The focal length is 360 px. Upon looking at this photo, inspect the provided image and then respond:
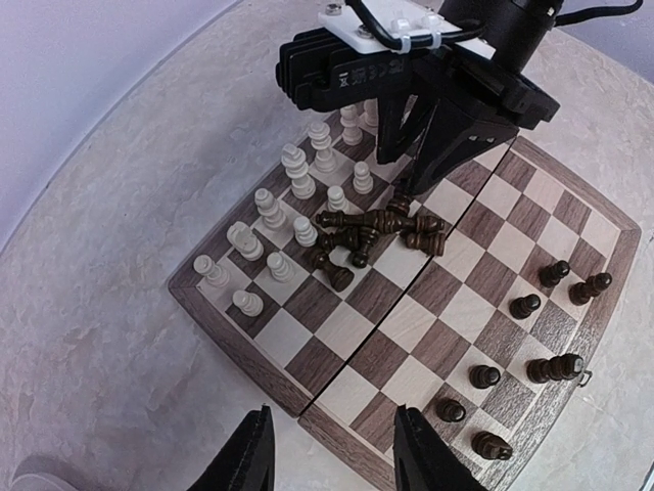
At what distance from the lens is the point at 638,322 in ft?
0.740

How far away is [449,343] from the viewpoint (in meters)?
0.223

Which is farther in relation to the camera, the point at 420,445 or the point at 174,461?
the point at 174,461

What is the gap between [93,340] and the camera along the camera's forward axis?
11.09 inches

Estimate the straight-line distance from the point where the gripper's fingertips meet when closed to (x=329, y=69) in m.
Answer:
0.120

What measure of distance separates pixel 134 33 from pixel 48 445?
0.509 meters

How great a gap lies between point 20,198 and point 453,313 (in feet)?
1.745

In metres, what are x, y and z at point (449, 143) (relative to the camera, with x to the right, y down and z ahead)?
(0.065, -0.055, 0.184)

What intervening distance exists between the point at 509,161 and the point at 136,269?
0.341 metres

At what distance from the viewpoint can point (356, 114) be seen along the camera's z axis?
0.862ft

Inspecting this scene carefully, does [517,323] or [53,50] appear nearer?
[517,323]

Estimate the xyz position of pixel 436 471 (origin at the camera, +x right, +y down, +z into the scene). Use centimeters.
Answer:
(2.2, 4.6, 6.2)

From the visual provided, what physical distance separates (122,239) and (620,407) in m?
0.474

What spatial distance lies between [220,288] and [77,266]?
191 millimetres

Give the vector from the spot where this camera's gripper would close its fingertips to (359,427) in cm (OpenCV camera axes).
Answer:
(1.8, 6.5, 11.7)

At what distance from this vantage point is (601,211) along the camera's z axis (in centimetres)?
24.1

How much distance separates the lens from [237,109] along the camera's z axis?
1.172 feet

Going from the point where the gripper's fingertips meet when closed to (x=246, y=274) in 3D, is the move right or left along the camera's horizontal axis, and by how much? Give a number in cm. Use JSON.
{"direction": "left", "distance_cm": 6.1}

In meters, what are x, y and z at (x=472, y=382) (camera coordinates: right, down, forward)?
(0.094, 0.088, 0.211)

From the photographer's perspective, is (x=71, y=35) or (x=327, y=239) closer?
(x=327, y=239)

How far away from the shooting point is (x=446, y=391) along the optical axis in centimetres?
21.2

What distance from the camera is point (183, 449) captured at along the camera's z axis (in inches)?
9.42

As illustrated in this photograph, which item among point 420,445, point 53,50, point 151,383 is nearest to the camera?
point 420,445

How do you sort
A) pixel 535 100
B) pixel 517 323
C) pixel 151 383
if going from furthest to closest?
pixel 151 383 → pixel 517 323 → pixel 535 100

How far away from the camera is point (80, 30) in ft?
1.035

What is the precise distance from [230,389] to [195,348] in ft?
0.145

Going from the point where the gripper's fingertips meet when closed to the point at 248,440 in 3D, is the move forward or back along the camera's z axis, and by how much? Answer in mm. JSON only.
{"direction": "back", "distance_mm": 19}
